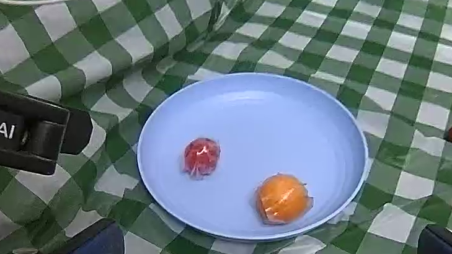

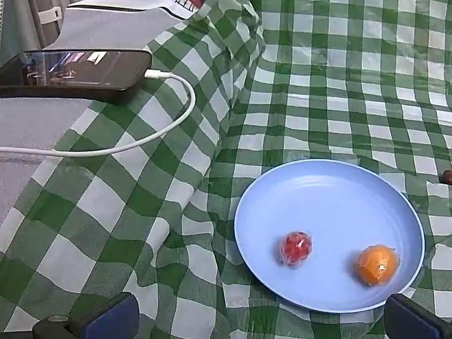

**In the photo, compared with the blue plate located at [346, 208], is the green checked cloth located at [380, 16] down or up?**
Up.

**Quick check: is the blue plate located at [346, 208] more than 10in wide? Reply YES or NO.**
NO.

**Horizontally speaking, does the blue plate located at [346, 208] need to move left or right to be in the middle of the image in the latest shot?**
Left.

